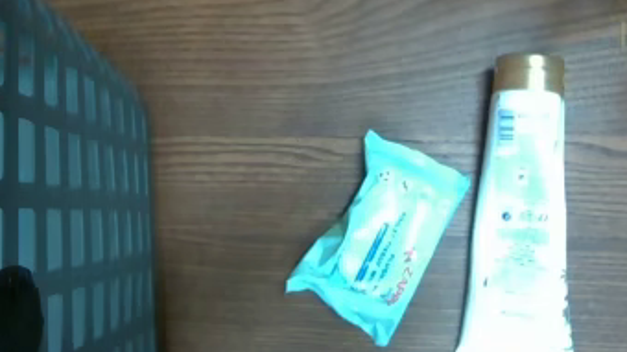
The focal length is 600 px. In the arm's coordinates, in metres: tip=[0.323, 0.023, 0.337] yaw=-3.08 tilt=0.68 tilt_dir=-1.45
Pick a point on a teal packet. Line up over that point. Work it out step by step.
Teal packet: pixel (362, 266)
Spot straight below the gripper: (364, 245)
Error right in the image ≈ -0.002 m
Error up in the image ≈ -0.013 m
Image right, in the arm's axes = (cos(yaw), sin(yaw)) = (cos(-3.08), sin(-3.08)) = (-0.998, -0.062)
Image up, in the arm's axes = (-sin(yaw), cos(yaw)) = (0.062, -0.998)
Move = error right × image right + error up × image up = -0.002 × (-0.998, -0.062) + (-0.013) × (0.062, -0.998) = (0.001, 0.013) m
Goal = tip + move = (0.323, 0.023) + (0.001, 0.013) = (0.324, 0.036) m
Length of the move = √(0.001² + 0.013²) = 0.013 m
Lined up to begin with (within 0.02 m)? 0.013 < 0.02, so yes
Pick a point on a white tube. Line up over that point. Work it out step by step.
White tube: pixel (517, 330)
Spot straight below the gripper: (364, 245)
Error right in the image ≈ 0.099 m
Error up in the image ≈ -0.052 m
Image right, in the arm's axes = (cos(yaw), sin(yaw)) = (cos(-3.08), sin(-3.08)) = (-0.998, -0.062)
Image up, in the arm's axes = (-sin(yaw), cos(yaw)) = (0.062, -0.998)
Move = error right × image right + error up × image up = 0.099 × (-0.998, -0.062) + (-0.052) × (0.062, -0.998) = (-0.102, 0.046) m
Goal = tip + move = (0.323, 0.023) + (-0.102, 0.046) = (0.221, 0.069) m
Length of the move = √((-0.102)² + 0.046²) = 0.112 m
Lined up to begin with (within 0.02 m)? 0.112 ≥ 0.02, so no
